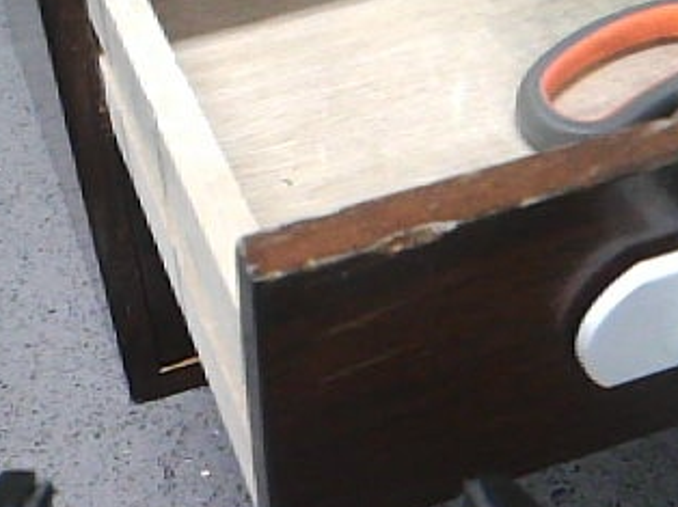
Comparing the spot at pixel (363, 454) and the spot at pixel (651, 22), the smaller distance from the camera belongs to the spot at pixel (363, 454).
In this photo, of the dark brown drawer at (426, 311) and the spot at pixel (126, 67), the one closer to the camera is the dark brown drawer at (426, 311).
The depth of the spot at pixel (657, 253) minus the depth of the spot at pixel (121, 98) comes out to -78 mm.
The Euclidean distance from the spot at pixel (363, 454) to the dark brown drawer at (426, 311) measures 34 mm.
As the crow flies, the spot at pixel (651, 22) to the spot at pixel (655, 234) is 151 mm.
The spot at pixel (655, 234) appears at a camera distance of 173 mm.
